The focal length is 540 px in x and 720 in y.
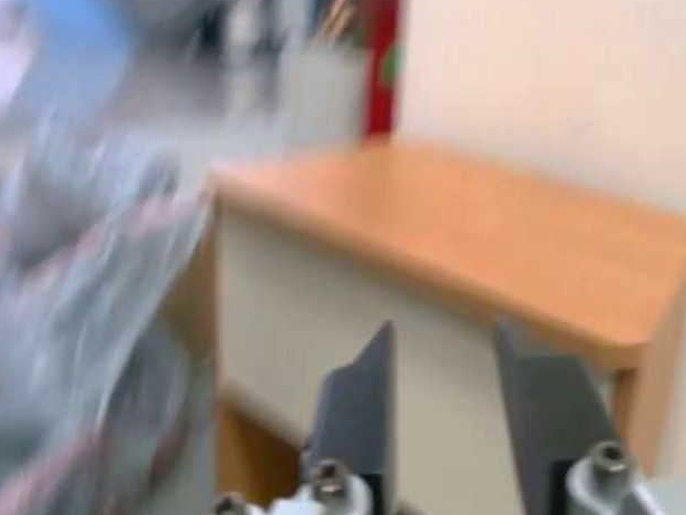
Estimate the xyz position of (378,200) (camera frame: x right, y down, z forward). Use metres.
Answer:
(0.033, -0.038, 0.489)

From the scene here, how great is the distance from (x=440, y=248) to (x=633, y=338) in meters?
0.15

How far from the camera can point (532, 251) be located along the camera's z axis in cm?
41.4

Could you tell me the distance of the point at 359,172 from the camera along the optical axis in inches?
22.45

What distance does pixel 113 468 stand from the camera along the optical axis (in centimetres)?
74.3

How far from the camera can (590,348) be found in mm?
300

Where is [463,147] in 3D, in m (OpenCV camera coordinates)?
(0.166, -0.112, 0.739)

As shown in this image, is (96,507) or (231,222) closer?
(231,222)

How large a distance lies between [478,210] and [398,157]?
168 mm

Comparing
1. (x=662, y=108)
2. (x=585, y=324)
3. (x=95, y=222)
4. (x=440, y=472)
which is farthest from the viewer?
(x=95, y=222)

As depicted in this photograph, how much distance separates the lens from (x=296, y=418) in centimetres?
52.3

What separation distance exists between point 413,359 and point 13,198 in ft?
3.03

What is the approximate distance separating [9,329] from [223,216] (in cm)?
43.5

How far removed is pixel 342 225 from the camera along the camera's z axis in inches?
16.63

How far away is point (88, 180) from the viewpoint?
3.486 ft

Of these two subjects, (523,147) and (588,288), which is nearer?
(588,288)

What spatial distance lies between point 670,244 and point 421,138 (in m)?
0.38

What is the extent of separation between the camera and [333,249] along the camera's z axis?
432 mm

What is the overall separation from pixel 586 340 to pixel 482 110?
0.46 meters

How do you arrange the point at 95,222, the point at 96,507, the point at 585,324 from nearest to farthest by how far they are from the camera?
1. the point at 585,324
2. the point at 96,507
3. the point at 95,222

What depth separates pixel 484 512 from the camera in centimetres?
40.2

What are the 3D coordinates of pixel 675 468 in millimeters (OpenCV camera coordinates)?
(414, 197, 623)

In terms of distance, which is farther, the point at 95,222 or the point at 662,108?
the point at 95,222
